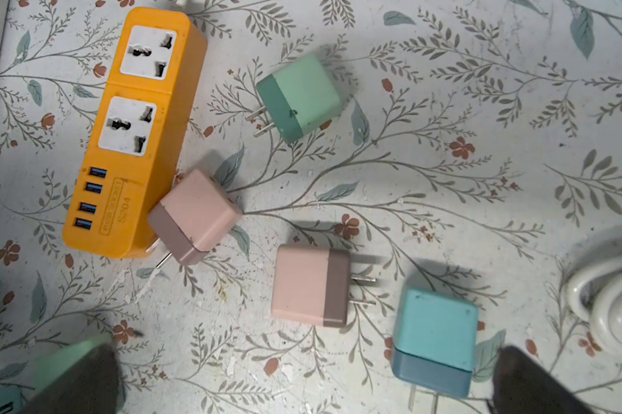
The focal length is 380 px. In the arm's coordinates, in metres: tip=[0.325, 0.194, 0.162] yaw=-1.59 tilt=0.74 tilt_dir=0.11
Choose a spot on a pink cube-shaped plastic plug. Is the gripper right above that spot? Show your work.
Pink cube-shaped plastic plug: pixel (311, 292)
Spot straight below the gripper: (335, 311)
Offset right in the image ≈ -0.014 m
Offset up in the image ≈ 0.009 m
Image right, in the arm's axes = (cos(yaw), sin(yaw)) = (cos(-1.59), sin(-1.59)) = (-0.019, -1.000)
Image up, in the arm's axes = (-sin(yaw), cos(yaw)) = (1.000, -0.019)
Move = offset right × image right + offset up × image up = -0.014 × (-0.019, -1.000) + 0.009 × (1.000, -0.019) = (0.009, 0.014) m
Goal = tip + move = (0.325, 0.194) + (0.009, 0.014) = (0.334, 0.208) m
Length of the move = √(0.009² + 0.014²) = 0.017 m
Lined up (within 0.02 m)? 0.017 < 0.02, so yes
